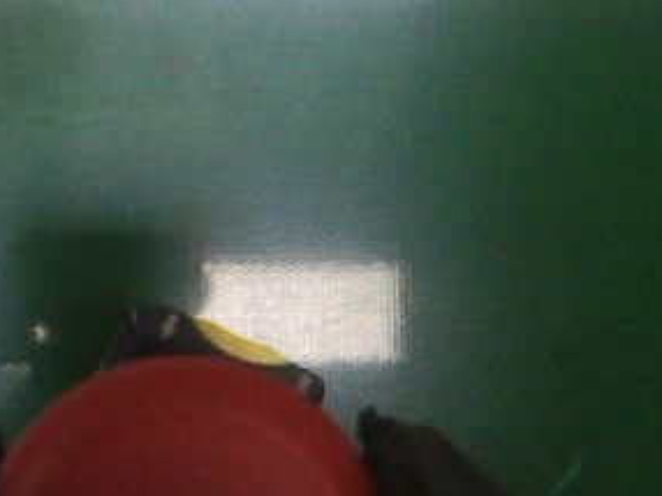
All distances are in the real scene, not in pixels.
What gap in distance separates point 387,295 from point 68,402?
0.301 feet

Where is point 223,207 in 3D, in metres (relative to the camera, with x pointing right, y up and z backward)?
(-0.019, 0.007, -0.196)

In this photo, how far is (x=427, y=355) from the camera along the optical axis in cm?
20.1

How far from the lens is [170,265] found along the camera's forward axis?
7.62 inches

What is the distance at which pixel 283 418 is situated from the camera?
0.384 feet

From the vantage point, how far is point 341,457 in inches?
4.63

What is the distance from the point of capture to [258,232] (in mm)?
197

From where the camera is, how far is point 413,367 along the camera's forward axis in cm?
20.1

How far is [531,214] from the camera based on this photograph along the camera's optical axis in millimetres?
205

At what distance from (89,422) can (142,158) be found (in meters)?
0.087

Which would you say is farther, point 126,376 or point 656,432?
point 656,432

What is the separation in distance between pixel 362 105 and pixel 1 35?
6.4cm

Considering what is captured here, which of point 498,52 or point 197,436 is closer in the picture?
point 197,436

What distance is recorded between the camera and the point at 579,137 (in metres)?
0.207

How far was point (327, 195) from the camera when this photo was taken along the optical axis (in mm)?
199

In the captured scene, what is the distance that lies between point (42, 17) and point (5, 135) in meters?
0.021

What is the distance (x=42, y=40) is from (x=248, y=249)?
0.165ft

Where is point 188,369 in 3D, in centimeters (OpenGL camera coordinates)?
(-1.5, -1.3, -11.9)

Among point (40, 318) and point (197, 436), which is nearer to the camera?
point (197, 436)

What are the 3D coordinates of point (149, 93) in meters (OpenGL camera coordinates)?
(-0.031, 0.027, -0.193)

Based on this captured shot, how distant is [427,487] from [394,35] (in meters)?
0.112
